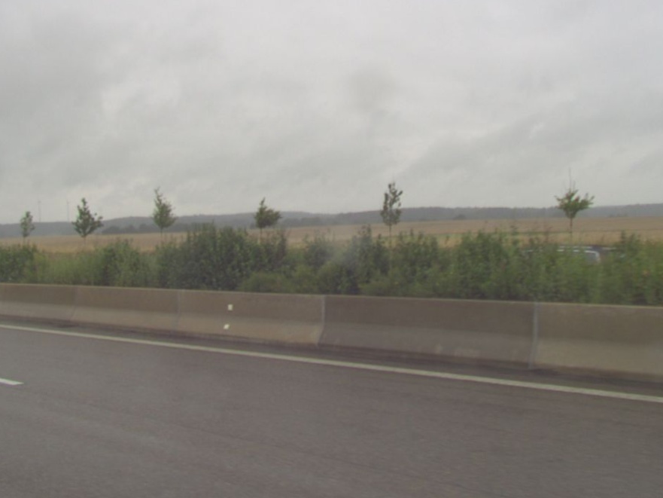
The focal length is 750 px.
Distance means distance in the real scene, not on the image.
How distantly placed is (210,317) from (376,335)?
367 cm

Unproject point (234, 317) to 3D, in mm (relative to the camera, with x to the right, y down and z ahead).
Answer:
(-1732, 1175, 13214)

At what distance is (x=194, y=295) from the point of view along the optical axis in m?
14.0

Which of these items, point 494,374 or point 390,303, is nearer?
point 494,374

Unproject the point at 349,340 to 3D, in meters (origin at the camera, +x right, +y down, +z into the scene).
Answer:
(0.26, 1.36, 11.54)

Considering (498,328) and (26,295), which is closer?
(498,328)

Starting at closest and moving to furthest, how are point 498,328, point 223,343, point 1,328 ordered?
1. point 498,328
2. point 223,343
3. point 1,328

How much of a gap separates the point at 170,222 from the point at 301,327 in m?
43.3

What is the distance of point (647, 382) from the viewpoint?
8.96m

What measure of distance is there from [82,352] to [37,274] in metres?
6.94

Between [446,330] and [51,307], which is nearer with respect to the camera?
[446,330]

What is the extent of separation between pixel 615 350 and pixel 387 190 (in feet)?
111

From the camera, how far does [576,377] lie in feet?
31.0

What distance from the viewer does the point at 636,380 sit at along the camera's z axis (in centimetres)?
903

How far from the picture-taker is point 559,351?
9.64m

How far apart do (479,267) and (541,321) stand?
1424 millimetres

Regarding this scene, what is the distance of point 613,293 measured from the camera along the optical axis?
9.76 m

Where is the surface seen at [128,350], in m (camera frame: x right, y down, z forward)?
(-3.19, 1.55, 11.54)

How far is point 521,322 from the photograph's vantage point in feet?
32.9

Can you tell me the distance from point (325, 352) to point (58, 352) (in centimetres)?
419

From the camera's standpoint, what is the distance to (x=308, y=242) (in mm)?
13181

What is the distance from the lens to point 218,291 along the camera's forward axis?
13948mm

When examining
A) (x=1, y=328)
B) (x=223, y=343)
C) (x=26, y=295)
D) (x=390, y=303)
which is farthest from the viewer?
(x=26, y=295)
